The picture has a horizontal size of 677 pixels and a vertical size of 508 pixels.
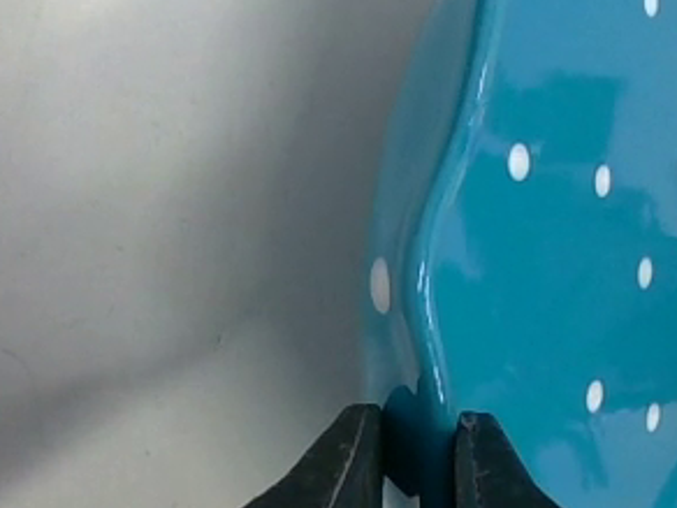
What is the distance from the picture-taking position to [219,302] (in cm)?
19.1

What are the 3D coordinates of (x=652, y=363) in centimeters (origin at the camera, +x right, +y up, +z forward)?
(8.3, -2.9, 23.2)

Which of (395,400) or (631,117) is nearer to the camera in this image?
(395,400)

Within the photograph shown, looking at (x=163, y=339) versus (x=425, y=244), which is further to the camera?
(x=163, y=339)

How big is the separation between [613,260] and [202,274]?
0.321 feet

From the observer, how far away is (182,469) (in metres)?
0.189

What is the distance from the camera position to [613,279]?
0.711ft

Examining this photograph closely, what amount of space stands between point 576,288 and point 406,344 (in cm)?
8.9

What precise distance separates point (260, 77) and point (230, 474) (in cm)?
8.4

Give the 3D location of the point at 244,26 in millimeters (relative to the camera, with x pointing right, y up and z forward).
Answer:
(-18, 45, 188)

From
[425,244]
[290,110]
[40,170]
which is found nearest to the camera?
[425,244]

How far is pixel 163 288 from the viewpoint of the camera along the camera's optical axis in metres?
0.182

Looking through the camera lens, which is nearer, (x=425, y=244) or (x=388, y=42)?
(x=425, y=244)

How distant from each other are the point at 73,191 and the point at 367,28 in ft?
0.257

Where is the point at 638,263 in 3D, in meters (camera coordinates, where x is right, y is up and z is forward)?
(0.076, -0.002, 0.224)

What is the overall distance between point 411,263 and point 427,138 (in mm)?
19

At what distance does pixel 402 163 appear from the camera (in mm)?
137

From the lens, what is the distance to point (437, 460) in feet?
0.430

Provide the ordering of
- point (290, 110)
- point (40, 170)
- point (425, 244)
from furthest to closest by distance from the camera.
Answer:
point (290, 110)
point (40, 170)
point (425, 244)

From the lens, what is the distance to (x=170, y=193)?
0.181 m

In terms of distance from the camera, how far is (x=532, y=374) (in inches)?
7.75

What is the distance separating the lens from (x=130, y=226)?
176 mm

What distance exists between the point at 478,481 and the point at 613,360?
4.95 inches
